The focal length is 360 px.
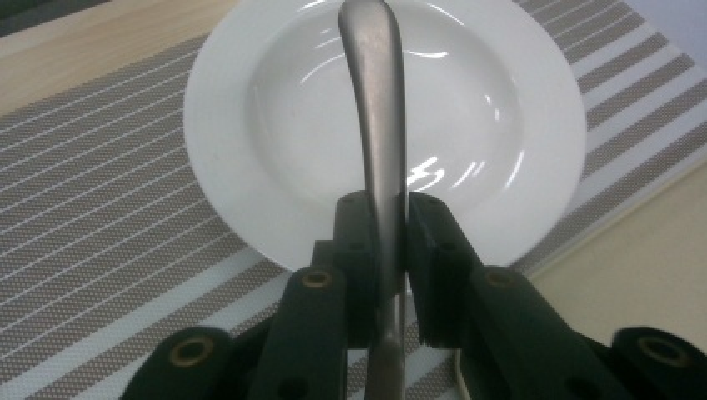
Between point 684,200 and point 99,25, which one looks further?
point 99,25

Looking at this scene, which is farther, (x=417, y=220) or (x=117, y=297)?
(x=117, y=297)

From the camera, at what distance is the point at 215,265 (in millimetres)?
188

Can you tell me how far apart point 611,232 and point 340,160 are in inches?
6.05

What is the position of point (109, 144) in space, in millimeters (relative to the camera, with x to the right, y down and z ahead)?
(-144, -33, 212)

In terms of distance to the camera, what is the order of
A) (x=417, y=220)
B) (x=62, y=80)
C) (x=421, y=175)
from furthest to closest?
1. (x=62, y=80)
2. (x=421, y=175)
3. (x=417, y=220)

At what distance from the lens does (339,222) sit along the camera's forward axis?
0.289 ft

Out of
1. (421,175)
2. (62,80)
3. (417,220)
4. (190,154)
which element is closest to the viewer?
(417,220)

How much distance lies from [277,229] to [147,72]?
0.151m

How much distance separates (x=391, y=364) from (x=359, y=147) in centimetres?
14.1

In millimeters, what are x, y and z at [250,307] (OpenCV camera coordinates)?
(-52, 54, 181)

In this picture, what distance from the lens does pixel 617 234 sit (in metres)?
0.197

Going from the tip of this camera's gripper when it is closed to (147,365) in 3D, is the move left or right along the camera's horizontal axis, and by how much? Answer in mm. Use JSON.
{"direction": "left", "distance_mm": 41}

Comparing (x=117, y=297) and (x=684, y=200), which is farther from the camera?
(x=684, y=200)

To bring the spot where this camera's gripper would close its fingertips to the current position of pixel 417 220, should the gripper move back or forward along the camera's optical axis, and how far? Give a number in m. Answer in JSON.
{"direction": "back", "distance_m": 0.025}

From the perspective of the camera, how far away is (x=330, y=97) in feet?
0.730

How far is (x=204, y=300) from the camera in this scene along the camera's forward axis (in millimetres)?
182

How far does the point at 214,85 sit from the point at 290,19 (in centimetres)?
6.5

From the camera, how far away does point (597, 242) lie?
0.194 metres

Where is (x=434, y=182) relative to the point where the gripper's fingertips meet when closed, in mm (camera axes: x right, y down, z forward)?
(35, -17, 89)

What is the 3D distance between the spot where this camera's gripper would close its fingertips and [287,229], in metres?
0.068

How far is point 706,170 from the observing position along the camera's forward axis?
21.2 centimetres

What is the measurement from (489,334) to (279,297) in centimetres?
13.9

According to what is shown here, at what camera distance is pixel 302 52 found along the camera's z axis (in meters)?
0.221

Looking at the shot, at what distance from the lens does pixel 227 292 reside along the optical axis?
184mm

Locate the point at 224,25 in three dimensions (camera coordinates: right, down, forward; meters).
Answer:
(-0.074, -0.100, 0.206)

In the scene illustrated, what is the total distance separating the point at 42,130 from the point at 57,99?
0.074 feet
